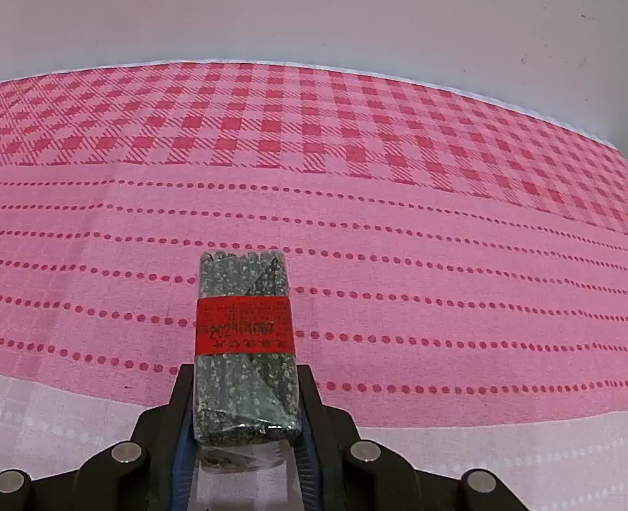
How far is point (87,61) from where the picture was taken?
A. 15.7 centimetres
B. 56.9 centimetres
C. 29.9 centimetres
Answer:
C
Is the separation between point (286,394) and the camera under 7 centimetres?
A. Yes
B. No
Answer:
B
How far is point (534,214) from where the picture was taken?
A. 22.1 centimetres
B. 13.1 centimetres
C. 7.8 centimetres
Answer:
A
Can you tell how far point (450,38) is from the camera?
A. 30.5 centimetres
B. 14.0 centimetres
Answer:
A
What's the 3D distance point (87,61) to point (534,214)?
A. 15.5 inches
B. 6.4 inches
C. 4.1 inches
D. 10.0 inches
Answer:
A
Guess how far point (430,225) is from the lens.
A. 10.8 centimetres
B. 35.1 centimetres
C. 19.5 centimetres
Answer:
C
